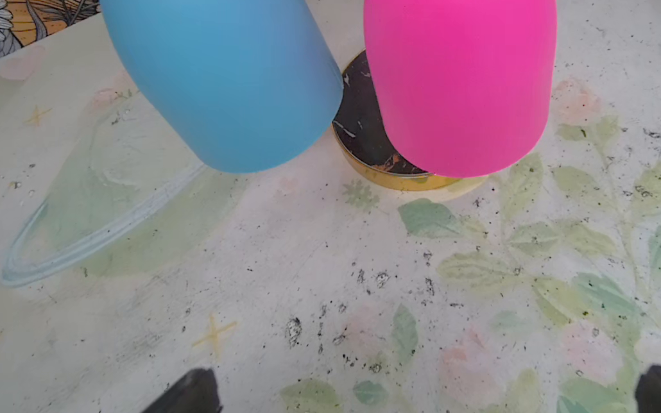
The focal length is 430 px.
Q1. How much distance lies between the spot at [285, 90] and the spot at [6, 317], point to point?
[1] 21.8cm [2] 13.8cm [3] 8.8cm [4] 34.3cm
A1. 4

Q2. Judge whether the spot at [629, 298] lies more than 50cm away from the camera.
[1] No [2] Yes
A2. 1

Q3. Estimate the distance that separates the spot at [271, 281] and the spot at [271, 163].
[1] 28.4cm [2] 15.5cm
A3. 2

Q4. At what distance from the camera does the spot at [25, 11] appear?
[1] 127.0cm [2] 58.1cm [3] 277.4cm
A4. 2

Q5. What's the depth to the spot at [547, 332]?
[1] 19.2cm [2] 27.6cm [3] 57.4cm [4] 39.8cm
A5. 2

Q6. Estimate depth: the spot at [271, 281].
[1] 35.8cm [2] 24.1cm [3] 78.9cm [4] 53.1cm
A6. 1

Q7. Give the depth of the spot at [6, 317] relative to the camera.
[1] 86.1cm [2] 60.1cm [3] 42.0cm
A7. 3

